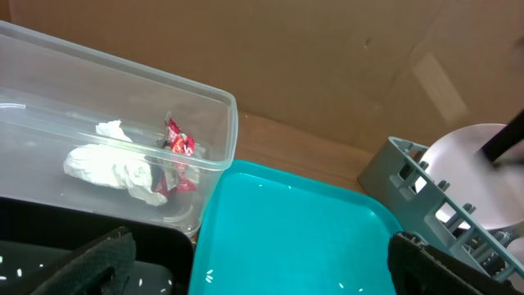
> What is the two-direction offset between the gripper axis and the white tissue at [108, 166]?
You'd move 0.162 m to the left and 0.068 m down.
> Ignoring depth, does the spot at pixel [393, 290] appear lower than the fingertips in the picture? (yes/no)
Yes.
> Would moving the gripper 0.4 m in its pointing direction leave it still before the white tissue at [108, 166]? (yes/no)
no
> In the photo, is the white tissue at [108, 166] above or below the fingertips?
In the photo, the white tissue at [108, 166] is above the fingertips.
